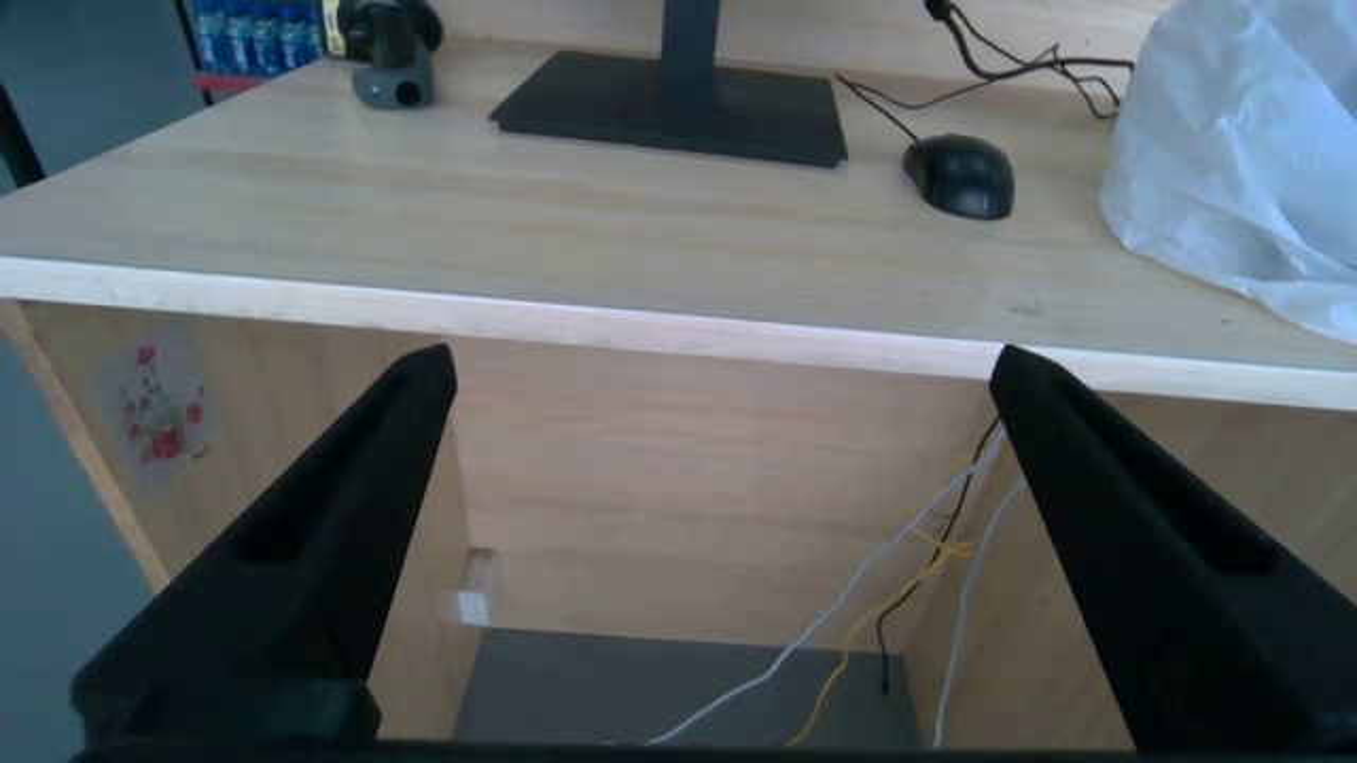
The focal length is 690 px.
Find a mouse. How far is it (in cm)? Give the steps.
Position in the image: (959, 168)
Edges: (904, 166), (1013, 184)
Apparent size = √((1013 - 904)² + (184 - 166)²) = 110 px
True size ≈ 6.1 cm
Distance = focal length · true size / apparent size = 690 · 6.1 / 110 = 38.3 cm
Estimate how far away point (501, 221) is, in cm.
32.3
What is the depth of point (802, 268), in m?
0.310
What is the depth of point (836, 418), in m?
0.859
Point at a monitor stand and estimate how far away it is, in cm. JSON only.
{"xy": [685, 104], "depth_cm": 46.2}
